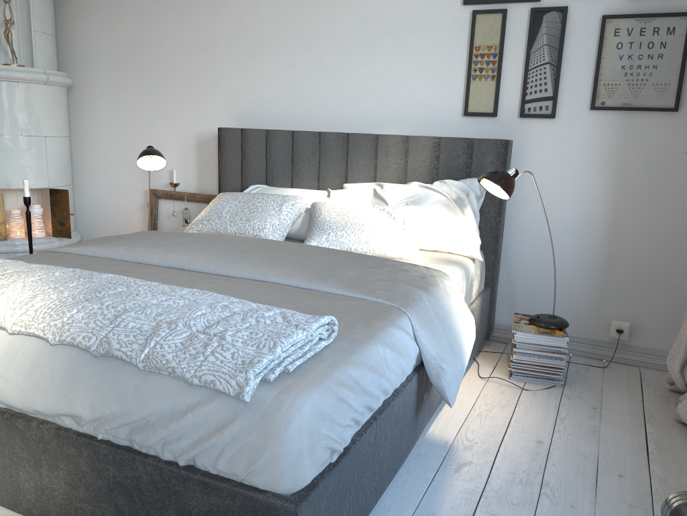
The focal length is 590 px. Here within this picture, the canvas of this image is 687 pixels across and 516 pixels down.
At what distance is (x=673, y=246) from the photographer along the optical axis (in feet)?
9.09

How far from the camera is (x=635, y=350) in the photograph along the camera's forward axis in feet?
9.54

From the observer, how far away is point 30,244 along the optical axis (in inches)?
138

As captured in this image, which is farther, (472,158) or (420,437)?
(472,158)

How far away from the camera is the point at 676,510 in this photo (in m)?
1.61

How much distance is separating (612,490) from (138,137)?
11.2ft

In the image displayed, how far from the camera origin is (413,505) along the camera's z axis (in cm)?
173

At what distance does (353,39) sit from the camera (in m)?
3.21

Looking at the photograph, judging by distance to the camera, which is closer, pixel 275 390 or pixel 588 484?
pixel 275 390

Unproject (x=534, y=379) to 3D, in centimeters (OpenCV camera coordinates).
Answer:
(85, 49, 264)

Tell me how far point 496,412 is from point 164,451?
144cm

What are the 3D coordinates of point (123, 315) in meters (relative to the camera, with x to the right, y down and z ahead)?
(-0.53, 0.11, 1.44)

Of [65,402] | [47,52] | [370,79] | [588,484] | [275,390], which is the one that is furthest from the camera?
[47,52]

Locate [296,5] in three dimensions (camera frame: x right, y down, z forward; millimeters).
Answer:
(-264, -1465, 3316)

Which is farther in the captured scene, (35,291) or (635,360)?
(635,360)

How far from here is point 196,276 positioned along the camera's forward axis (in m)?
2.01

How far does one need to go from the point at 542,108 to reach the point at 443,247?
867mm

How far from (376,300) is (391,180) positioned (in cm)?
138

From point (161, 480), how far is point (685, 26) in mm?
2736

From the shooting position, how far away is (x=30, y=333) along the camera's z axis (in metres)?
1.45

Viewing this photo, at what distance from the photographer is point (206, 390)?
126cm

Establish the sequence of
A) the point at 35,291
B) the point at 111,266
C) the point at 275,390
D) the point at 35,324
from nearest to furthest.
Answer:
1. the point at 275,390
2. the point at 35,324
3. the point at 35,291
4. the point at 111,266

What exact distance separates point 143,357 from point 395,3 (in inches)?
97.4
